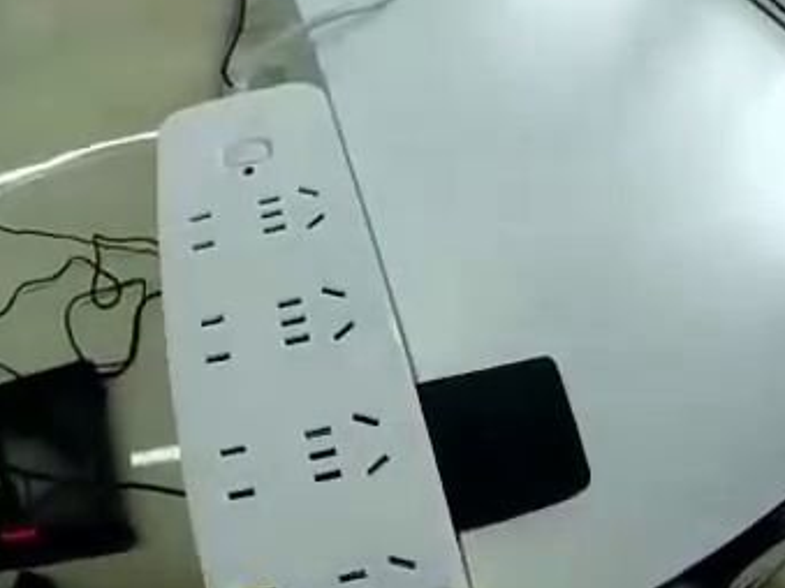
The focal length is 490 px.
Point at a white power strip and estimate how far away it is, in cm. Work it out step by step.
Location: (299, 383)
Edge pixels: (178, 429), (411, 370)
Apparent span = √((411 - 178)² + (429 - 370)²) = 240 px
Actual span ≈ 7.3 cm
Depth = focal length × actual span / apparent span = 490 × 7.3 / 240 = 14.9 cm
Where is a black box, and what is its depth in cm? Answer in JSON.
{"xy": [24, 471], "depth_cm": 76.7}
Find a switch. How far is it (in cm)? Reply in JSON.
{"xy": [246, 153], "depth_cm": 17.2}
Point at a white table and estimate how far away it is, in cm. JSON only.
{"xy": [661, 186], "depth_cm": 21.2}
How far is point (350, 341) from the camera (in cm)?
14.9
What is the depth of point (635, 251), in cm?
19.2
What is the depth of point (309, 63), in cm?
22.6
